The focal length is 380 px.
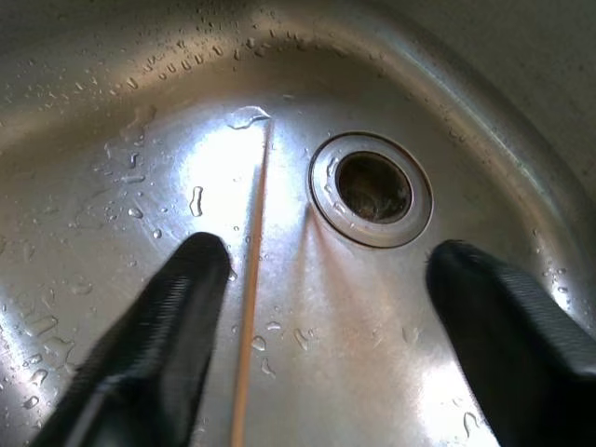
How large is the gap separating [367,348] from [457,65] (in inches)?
9.55

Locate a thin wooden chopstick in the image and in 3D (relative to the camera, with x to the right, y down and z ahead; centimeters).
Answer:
(251, 279), at (-3.0, 3.8, 24.2)

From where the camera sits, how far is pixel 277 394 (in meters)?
0.218

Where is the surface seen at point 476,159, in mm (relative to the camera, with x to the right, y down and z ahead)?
(150, -51, 321)

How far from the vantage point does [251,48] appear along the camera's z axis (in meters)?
0.304

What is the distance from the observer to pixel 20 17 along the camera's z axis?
210 mm

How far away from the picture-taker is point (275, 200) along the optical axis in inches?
10.58

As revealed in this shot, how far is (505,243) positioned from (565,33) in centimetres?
15.1

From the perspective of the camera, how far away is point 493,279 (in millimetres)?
75

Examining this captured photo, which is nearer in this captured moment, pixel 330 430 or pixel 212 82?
pixel 330 430

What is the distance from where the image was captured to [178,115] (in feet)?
0.889

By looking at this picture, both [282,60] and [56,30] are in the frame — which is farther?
[282,60]

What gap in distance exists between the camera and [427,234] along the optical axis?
28.9 cm

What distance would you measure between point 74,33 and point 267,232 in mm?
172

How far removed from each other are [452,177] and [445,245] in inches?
9.38

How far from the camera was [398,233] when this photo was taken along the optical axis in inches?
11.18

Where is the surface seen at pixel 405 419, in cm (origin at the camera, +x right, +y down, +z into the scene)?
(6.5, 12.1, 23.0)

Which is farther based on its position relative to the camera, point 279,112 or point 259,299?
point 279,112

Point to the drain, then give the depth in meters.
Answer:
[372, 185], 0.298 meters
